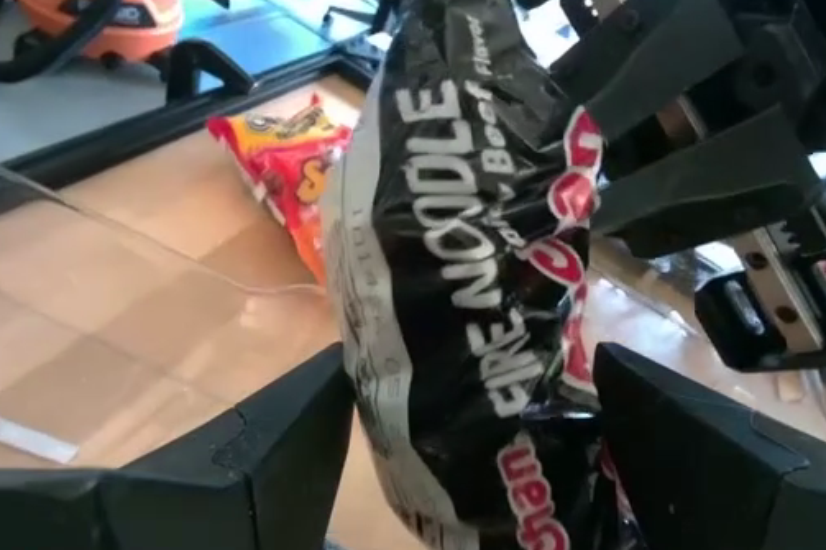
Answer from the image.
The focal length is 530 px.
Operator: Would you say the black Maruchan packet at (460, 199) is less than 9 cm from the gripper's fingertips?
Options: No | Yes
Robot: Yes
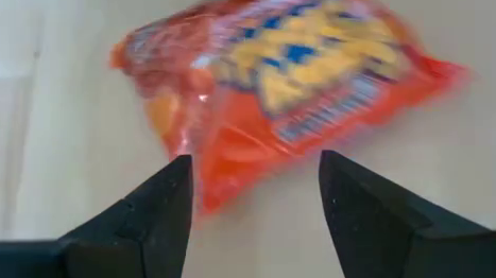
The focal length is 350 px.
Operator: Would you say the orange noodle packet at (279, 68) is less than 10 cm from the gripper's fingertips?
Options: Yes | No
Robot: Yes
